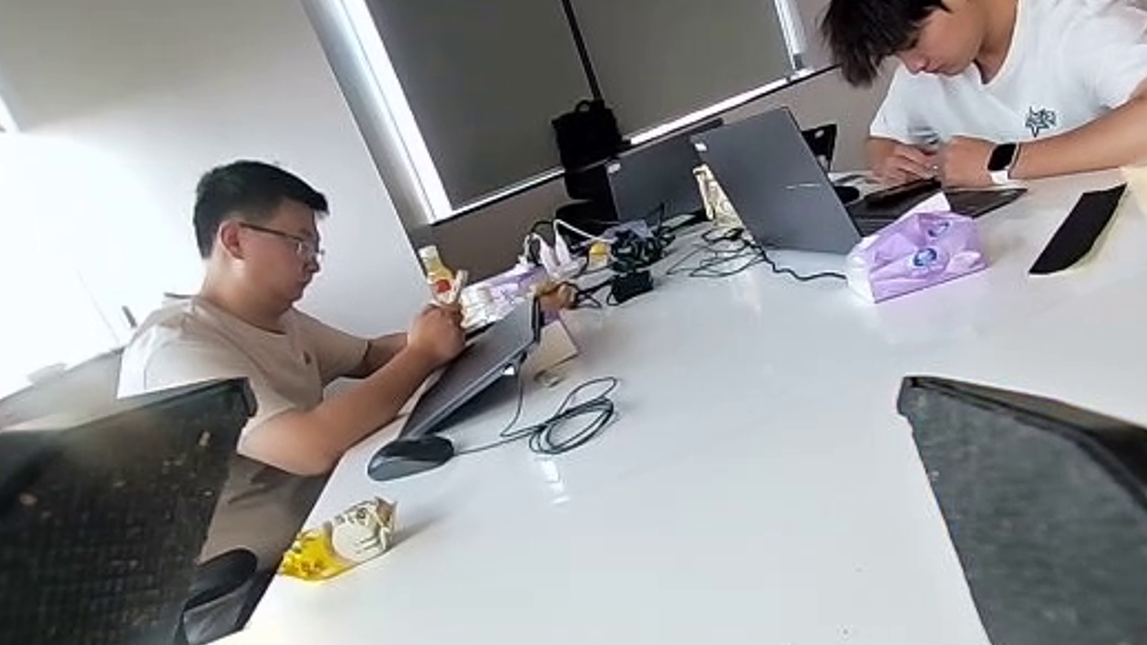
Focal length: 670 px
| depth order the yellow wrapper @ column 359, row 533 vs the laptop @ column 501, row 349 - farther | the laptop |
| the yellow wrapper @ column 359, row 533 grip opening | 5 cm |
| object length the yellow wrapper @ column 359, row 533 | 10 cm |
